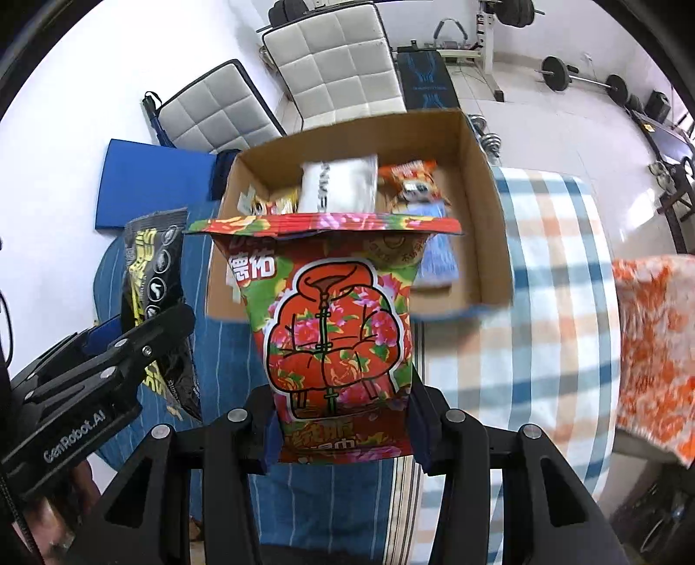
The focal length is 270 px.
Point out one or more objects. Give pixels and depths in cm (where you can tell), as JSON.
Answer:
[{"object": "orange snack bag", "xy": [411, 176], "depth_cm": 31.6}, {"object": "plaid sheet", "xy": [543, 304], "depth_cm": 28.3}, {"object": "red floral wipes pack", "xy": [335, 330], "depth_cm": 8.2}, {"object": "orange patterned cloth", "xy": [652, 348]}, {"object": "white pack", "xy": [337, 185], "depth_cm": 33.7}]

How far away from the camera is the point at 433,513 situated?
0.26m

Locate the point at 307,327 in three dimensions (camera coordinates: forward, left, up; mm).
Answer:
(81, 12, -11)

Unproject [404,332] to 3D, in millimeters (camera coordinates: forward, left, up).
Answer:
(87, -19, -13)

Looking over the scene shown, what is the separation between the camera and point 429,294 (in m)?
0.33

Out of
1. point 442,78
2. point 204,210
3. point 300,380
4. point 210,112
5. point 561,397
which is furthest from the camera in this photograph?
point 442,78

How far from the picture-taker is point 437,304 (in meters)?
0.33

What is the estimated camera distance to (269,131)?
0.80m

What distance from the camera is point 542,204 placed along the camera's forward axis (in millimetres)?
308

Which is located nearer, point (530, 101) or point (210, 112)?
point (210, 112)

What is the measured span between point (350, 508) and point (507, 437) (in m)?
0.35

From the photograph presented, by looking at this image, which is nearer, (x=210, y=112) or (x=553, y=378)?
(x=553, y=378)

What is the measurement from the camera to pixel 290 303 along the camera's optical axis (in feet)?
0.26

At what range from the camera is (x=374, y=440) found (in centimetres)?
9.0

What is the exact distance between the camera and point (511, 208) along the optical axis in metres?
0.32

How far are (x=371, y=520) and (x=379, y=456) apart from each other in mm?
317

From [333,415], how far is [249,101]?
0.93 metres

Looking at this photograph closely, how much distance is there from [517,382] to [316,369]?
307mm
